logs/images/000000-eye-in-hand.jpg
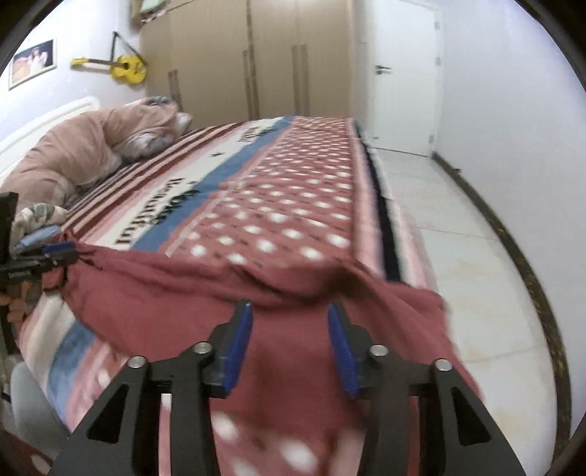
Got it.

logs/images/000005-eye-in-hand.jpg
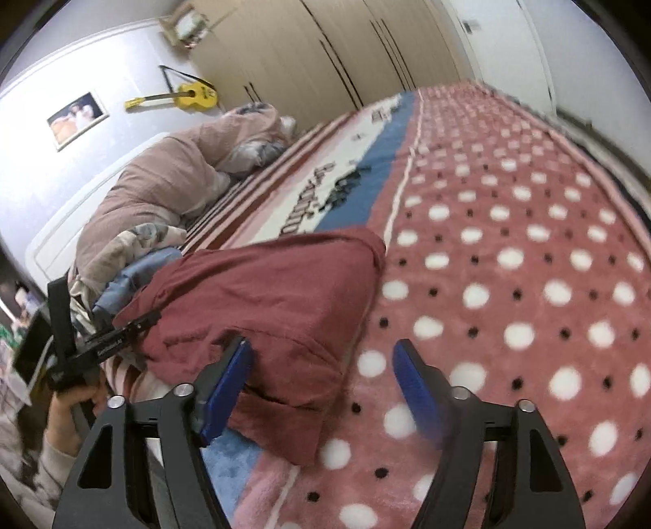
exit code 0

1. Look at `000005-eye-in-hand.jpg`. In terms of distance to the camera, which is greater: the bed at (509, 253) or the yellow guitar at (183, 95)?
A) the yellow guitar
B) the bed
A) the yellow guitar
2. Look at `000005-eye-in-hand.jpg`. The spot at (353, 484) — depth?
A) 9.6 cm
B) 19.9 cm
A) 9.6 cm
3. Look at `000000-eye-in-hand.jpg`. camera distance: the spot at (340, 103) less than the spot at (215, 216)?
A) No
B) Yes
A) No
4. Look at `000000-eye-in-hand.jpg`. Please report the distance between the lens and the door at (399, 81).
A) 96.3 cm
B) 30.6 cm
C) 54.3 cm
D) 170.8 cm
D) 170.8 cm
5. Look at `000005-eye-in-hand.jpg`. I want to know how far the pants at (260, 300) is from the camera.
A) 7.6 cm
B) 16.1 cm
B) 16.1 cm
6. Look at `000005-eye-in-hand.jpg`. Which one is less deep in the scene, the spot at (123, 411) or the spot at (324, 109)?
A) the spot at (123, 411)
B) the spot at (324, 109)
A) the spot at (123, 411)
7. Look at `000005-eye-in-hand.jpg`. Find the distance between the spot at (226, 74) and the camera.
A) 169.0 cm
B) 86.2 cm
A) 169.0 cm
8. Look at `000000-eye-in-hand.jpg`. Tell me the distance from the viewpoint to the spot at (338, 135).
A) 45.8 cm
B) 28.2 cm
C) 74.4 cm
C) 74.4 cm
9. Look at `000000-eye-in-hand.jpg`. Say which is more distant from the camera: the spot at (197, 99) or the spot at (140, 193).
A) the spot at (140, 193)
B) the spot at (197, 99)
B) the spot at (197, 99)
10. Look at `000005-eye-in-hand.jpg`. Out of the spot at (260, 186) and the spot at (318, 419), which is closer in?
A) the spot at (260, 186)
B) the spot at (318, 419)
B) the spot at (318, 419)
